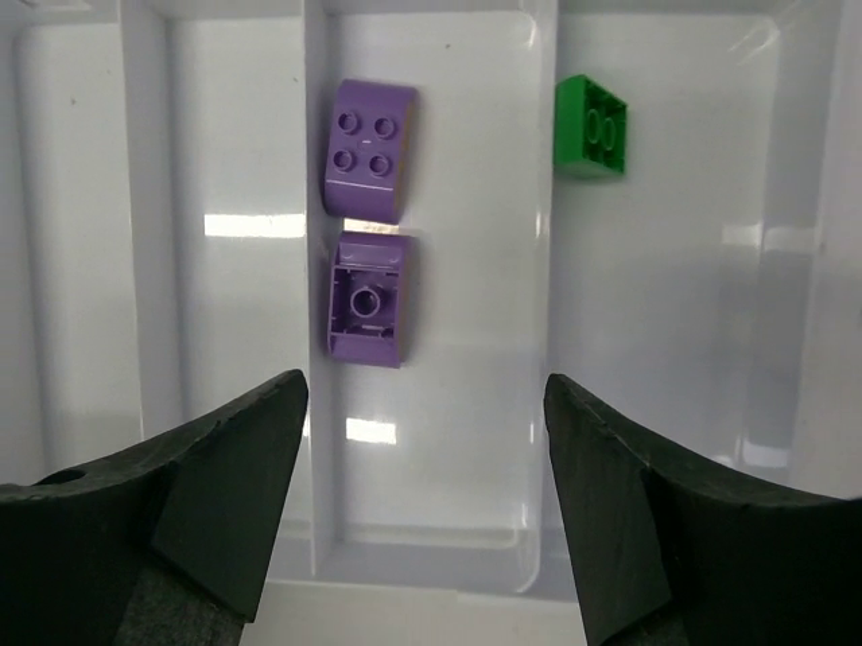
Looking through the camera, the small purple brick at (364, 187) is about 0.233 m away.
The longest side of the small purple brick at (364, 187) is approximately 0.059 m.
In reality, the small purple brick at (364, 187) is 0.034 m wide.
The camera is separated from the green brick at (587, 115) by 0.205 m.
